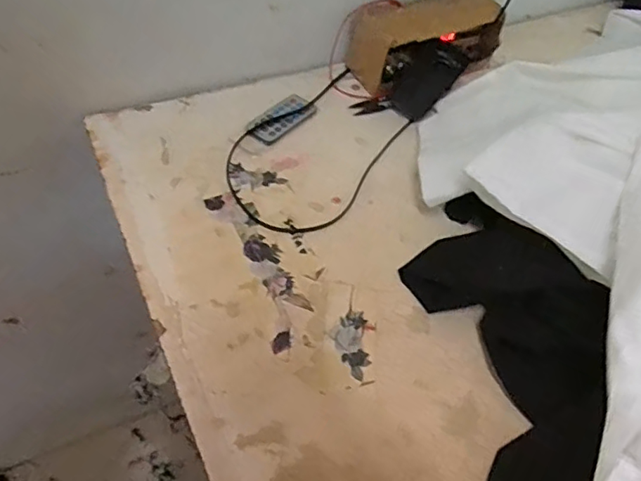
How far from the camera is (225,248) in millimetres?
511

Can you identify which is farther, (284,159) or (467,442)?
(284,159)

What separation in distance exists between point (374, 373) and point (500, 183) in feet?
0.616

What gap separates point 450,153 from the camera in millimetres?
533

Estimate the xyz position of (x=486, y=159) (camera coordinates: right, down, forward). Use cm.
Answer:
(14.0, -6.8, 47.0)

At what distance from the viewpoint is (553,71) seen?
24.47 inches

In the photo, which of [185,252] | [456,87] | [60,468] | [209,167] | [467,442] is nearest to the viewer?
[467,442]

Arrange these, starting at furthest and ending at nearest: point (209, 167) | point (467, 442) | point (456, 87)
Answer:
point (456, 87), point (209, 167), point (467, 442)

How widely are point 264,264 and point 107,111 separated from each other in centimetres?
25.0

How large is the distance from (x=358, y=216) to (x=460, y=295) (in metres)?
0.125

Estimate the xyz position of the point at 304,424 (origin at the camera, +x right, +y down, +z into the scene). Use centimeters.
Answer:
(-1.2, 13.8, 41.9)

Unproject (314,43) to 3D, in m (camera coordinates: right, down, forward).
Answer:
(-0.007, -0.231, 0.654)

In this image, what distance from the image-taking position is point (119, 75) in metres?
0.586

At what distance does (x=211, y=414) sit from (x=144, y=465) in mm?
787

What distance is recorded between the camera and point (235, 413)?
42.0 centimetres

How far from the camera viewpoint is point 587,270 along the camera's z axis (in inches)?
17.17

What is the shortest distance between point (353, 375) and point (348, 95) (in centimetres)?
34.4

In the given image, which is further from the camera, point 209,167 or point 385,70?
point 385,70

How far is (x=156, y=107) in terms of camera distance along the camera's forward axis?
0.612 m

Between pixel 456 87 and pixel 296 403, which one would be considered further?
pixel 456 87

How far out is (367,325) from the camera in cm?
47.5

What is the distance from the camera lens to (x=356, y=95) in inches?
25.75

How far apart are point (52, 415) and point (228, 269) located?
0.777 metres
